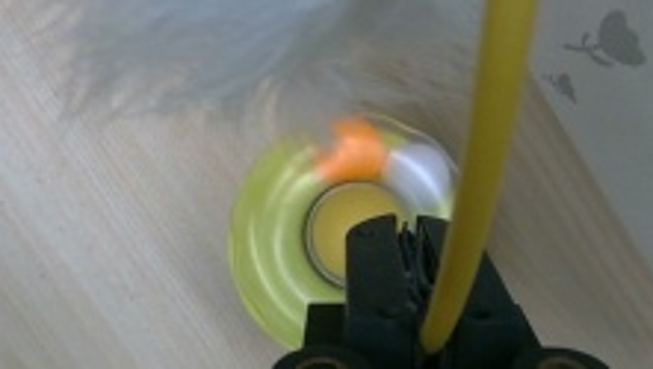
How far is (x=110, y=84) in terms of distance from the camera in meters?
0.28

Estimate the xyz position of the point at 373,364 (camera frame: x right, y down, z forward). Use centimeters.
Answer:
(0.6, 2.4, 8.2)

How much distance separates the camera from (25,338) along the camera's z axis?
10.76 inches

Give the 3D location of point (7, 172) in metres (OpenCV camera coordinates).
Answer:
(-0.134, -0.005, 0.275)

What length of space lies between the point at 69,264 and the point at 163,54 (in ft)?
0.32

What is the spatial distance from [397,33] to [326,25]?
0.099 ft

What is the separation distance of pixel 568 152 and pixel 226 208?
149 mm

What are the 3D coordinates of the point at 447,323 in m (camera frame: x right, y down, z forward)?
(0.016, 0.018, 0.081)

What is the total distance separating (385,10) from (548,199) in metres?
0.11

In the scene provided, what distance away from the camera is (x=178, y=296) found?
27.4 cm

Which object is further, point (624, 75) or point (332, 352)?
point (624, 75)

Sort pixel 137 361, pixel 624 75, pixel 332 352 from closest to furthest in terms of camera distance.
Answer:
pixel 332 352
pixel 624 75
pixel 137 361

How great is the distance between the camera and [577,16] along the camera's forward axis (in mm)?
210

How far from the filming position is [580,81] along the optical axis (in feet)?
0.76

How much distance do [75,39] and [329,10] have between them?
0.11m

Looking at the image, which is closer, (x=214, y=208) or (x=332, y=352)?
(x=332, y=352)

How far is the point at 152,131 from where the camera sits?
276mm

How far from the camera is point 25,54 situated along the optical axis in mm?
277

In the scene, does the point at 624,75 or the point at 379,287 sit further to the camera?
the point at 624,75

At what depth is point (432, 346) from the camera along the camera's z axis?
84mm

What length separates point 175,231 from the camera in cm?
27.4

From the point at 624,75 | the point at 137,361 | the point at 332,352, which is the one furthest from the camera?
the point at 137,361
